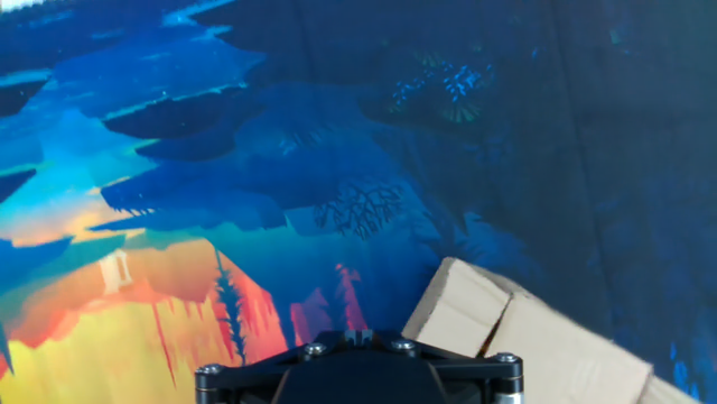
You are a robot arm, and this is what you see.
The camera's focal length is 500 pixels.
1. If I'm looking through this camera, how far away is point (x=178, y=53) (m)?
0.407 meters
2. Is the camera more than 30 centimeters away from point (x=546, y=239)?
Yes
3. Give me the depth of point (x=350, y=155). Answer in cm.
42.9 centimeters
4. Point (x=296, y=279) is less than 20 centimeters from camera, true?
No
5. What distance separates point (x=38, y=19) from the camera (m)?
0.391 meters
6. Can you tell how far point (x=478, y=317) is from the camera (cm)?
29.4 centimeters
